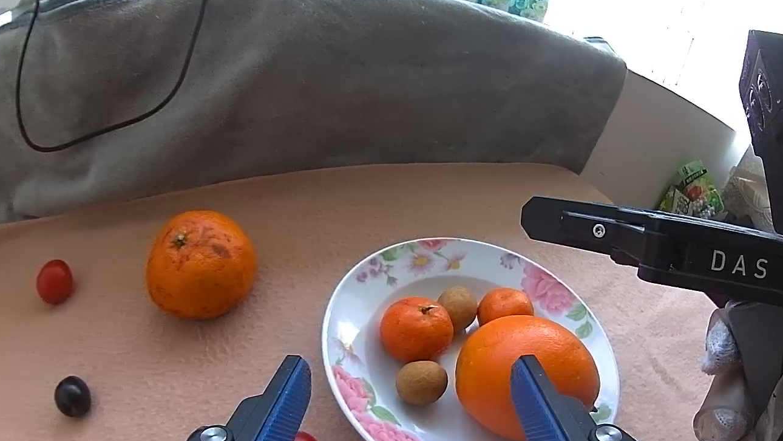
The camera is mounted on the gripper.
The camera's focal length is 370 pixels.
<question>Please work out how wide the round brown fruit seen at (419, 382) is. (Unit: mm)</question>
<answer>Around 27 millimetres, I'd say.</answer>
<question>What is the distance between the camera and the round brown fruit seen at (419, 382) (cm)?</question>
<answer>19 centimetres or so.</answer>
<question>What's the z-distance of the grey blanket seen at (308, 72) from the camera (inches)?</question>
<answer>Estimated at 10 inches.</answer>
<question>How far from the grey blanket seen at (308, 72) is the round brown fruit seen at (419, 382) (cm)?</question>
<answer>Looks like 24 centimetres.</answer>
